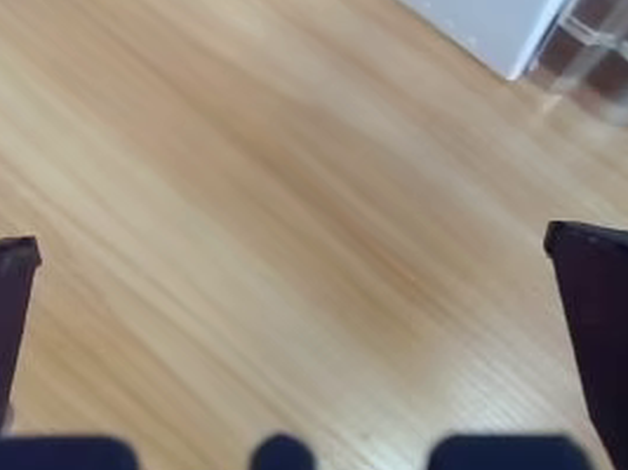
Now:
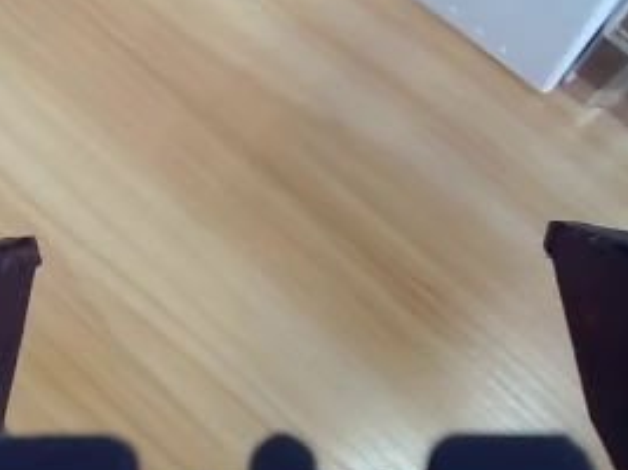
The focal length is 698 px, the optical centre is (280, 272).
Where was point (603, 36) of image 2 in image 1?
[558, 24]
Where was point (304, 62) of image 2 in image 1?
[290, 54]
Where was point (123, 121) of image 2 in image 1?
[120, 110]
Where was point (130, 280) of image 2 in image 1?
[128, 260]
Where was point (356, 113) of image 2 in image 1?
[338, 102]
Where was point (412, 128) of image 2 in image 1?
[390, 114]
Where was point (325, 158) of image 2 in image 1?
[310, 143]
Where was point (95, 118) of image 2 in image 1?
[94, 108]
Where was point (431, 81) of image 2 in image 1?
[407, 71]
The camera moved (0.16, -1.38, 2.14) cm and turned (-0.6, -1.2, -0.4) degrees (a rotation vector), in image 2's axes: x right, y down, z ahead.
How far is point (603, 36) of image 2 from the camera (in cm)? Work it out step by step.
In image 1: (558, 24)
Lens distortion: small
Without the rotation = (558, 24) rotated by (0.6, 1.2, 0.4) degrees = (578, 16)
Parallax in x = 578 - 603 = -25 px
Pixels from centre = 578 - 280 = 298 px
Depth = (focal length · move right - pixels from centre · move ahead) / parallax = (698 · 0.16 - 298 · 2.14) / (-25) = (111.68 - 637.72) / (-25) = -526.04 / (-25) = 21.0 cm
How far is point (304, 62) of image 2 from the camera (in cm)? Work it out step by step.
In image 1: (290, 54)
Lens distortion: small
Without the rotation = (290, 54) rotated by (0.6, 1.2, 0.4) degrees = (306, 46)
Parallax in y = 46 - 62 = -16 px
Pixels from centre = 46 - 272 = -226 px
Depth = (focal length · move down - pixels from centre · move ahead) / parallax = (698 · (-1.38) - (-226) · 2.14) / (-16) = (-963.24 - (-483.64)) / (-16) = -479.6 / (-16) = 30.0 cm
